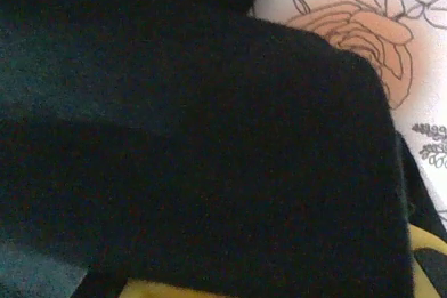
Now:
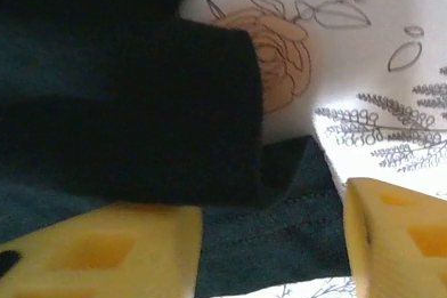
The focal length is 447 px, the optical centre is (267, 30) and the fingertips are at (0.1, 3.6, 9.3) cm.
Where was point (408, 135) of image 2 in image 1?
out of view
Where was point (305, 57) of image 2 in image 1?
[406, 63]
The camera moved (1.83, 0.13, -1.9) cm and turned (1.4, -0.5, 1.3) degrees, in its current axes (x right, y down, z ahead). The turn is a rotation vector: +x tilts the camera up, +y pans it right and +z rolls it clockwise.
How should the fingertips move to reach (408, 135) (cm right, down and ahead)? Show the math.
Match in image 1: out of view, so can't triangulate
Depth: about 10.5 cm
Right of the camera = (x - centre x) * depth / focal length = (408 - 267) * 10.5 / 447 = 3.3 cm
Down from the camera = (y - centre y) * depth / focal length = (135 - 30) * 10.5 / 447 = 2.5 cm
Offset = (right, down, depth) - fingertips = (3.3, 2.5, 10.5) - (0.1, 3.6, 9.3) = (3.2, -1.1, 1.2) cm
Would the fingertips close on that exact spot? maybe
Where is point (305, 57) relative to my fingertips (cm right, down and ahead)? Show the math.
Match in image 1: (406, 63)
Lens distortion: small
Without the rotation = (406, 63) rotated by (-1.4, 0.5, -1.3) degrees = (411, 71)
Parallax in x = 411 - 305 = 106 px
Pixels from centre = 411 - 267 = 144 px
Depth = (focal length * move right - pixels from centre * move ahead) / parallax = (447 * 1.83 - 144 * (-1.9)) / 106 = (818.01 - (-273.6)) / 106 = 1091.61 / 106 = 10.3 cm
Right of the camera = (x - centre x) * depth / focal length = (305 - 267) * 10.3 / 447 = 0.9 cm
Down from the camera = (y - centre y) * depth / focal length = (57 - 30) * 10.3 / 447 = 0.6 cm
Offset = (right, down, depth) - fingertips = (0.9, 0.6, 10.3) - (0.1, 3.6, 9.3) = (0.8, -3.0, 1.0) cm
Would the fingertips close on that exact spot? no
